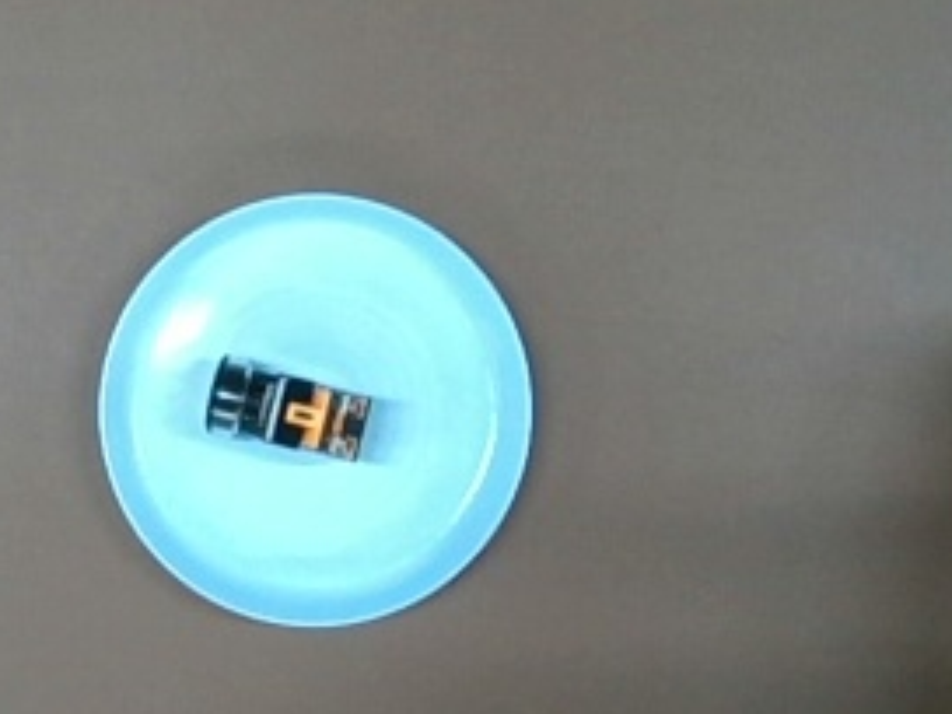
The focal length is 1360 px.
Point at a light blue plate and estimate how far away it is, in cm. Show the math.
Pixel: (341, 292)
Endpoints: (99, 409), (530, 409)
Size in pixels = 530 − 99 = 431 px
True size ≈ 18.6 cm
Depth = focal length × true size / size in pixels = 1360 × 18.6 / 431 = 58.7 cm
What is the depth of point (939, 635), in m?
0.61
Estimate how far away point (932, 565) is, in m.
0.61
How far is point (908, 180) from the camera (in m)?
0.59
